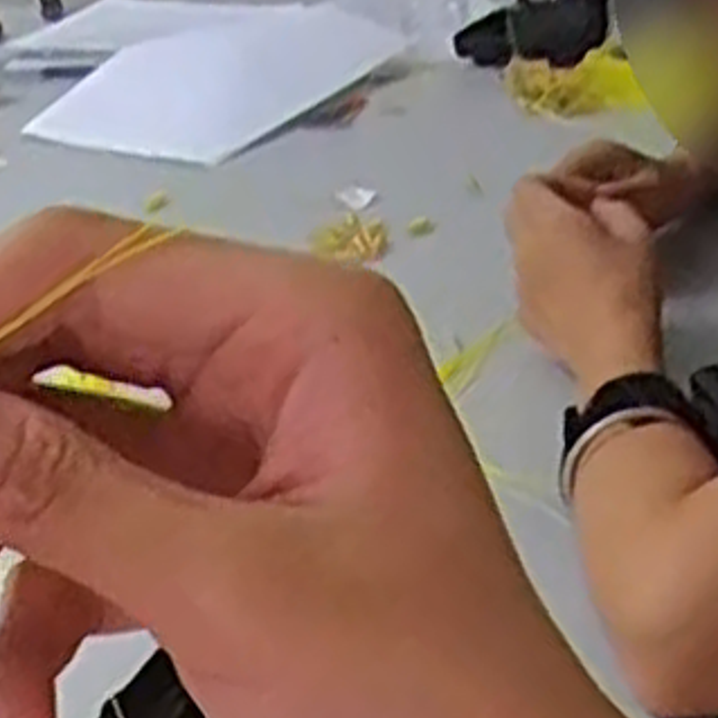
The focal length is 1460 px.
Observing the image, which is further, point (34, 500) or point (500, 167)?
point (500, 167)

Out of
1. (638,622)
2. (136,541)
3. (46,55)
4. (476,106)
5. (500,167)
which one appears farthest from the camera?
(46,55)

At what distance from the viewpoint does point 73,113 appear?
1.16 m

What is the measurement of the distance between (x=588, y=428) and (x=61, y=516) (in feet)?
1.37

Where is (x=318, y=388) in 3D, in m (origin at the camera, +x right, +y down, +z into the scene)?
(-0.006, 0.005, 0.232)

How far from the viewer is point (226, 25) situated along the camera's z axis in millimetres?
1235

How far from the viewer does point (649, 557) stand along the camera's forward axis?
527 millimetres

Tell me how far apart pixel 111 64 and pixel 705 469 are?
799mm

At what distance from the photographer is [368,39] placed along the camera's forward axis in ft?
3.94

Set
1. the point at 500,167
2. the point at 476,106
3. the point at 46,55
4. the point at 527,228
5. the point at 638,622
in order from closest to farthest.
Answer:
the point at 638,622 < the point at 527,228 < the point at 500,167 < the point at 476,106 < the point at 46,55

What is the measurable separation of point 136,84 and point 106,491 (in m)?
0.99

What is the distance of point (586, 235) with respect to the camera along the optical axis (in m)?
0.70

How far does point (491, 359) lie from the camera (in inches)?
29.57

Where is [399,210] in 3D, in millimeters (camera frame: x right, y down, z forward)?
(26, -94, 949)

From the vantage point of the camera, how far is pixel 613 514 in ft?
1.81

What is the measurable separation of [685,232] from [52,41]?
70.9cm

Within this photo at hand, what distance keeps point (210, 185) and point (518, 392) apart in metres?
0.37

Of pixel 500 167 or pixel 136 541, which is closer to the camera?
pixel 136 541

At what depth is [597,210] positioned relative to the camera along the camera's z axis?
2.374 feet

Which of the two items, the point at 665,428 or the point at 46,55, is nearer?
the point at 665,428

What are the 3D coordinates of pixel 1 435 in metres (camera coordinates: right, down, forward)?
(-0.053, 0.011, 0.218)

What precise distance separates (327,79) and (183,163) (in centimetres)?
15.9

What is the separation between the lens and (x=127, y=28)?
1297mm
